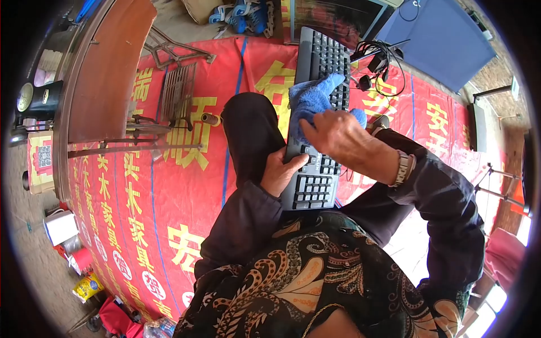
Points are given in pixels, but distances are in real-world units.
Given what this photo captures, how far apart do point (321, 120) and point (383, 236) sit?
1.218 ft

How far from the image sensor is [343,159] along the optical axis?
0.762 feet

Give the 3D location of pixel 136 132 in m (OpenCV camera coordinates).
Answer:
(-0.550, -0.157, 0.522)

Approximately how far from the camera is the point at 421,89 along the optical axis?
2.355 feet

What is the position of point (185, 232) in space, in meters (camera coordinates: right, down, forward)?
(-0.562, 0.389, 0.956)

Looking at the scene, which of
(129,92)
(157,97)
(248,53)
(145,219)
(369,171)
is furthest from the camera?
(145,219)

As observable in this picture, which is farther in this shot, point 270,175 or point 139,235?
point 139,235

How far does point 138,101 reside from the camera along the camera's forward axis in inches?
34.37

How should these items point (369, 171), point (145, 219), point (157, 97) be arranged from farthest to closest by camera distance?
point (145, 219)
point (157, 97)
point (369, 171)

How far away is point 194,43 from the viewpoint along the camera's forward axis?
78.8 centimetres

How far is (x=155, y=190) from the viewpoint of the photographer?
92.9cm

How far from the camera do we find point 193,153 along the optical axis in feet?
2.884

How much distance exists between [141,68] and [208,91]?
719mm

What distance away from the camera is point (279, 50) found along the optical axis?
2.445 ft

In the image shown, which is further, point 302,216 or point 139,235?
point 139,235

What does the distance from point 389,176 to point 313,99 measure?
199mm

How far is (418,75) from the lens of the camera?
70.2cm

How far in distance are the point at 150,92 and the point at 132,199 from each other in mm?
798

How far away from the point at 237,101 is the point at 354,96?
698 millimetres

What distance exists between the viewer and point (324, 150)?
0.765ft

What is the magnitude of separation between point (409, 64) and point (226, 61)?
3.820 feet

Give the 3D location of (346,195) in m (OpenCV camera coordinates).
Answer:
(0.377, 0.124, 0.829)

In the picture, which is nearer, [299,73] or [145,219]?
[299,73]
